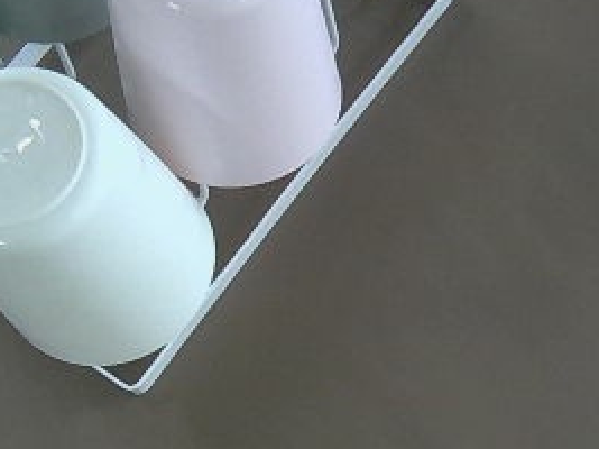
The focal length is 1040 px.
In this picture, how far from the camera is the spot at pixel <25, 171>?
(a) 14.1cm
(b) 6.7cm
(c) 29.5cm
c
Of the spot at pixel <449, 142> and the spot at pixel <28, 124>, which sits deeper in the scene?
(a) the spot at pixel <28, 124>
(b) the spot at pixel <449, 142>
b
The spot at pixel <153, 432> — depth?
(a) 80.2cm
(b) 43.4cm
b
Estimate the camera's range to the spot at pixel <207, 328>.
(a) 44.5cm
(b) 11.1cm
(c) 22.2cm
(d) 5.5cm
a
